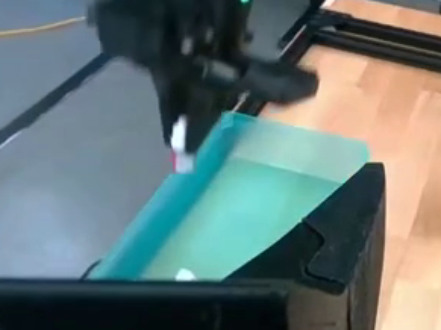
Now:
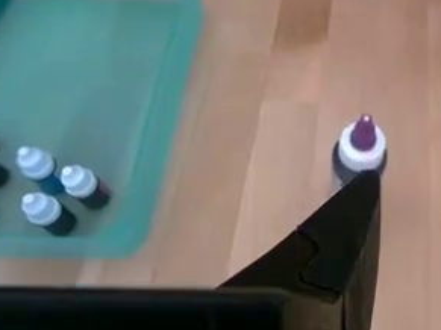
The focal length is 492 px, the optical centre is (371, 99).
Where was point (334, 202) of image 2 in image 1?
on the gripper
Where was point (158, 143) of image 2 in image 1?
hidden
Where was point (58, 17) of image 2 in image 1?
[254, 180]
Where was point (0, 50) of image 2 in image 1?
[211, 199]
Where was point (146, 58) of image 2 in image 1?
hidden
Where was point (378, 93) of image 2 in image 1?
out of view
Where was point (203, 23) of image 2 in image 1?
hidden
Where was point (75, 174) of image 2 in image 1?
hidden
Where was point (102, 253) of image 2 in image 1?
out of view
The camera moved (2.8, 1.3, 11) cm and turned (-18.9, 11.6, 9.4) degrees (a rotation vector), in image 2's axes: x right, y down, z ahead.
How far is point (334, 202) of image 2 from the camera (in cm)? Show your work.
Same point in image 1: it moves with the camera, so can't triangulate
Estimated depth ≈ 8.6 cm
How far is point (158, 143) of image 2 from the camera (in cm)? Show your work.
Same point in image 1: hidden, so can't triangulate
Estimated depth ≈ 34.4 cm
